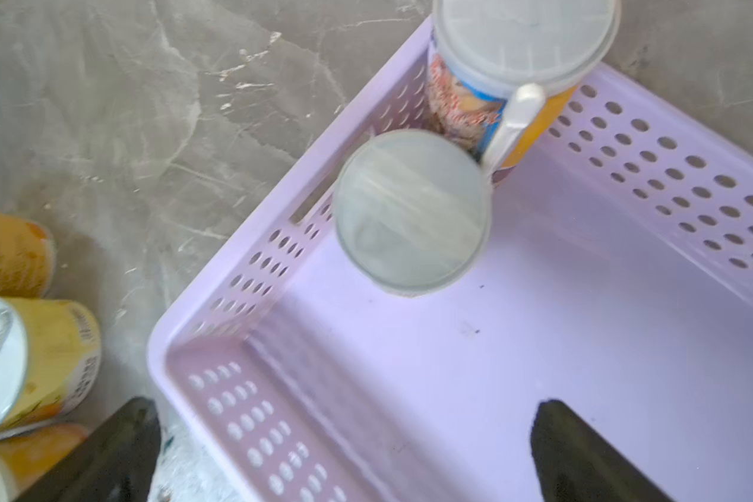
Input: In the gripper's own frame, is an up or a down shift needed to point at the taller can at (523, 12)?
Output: up
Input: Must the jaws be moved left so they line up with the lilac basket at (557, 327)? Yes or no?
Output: no
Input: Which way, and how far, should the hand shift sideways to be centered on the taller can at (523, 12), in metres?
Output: 0.07 m to the right
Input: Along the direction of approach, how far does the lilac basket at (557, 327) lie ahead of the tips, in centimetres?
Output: 13 cm
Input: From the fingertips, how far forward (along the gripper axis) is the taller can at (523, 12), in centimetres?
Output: 10 cm
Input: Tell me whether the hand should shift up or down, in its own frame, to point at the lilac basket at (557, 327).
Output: down
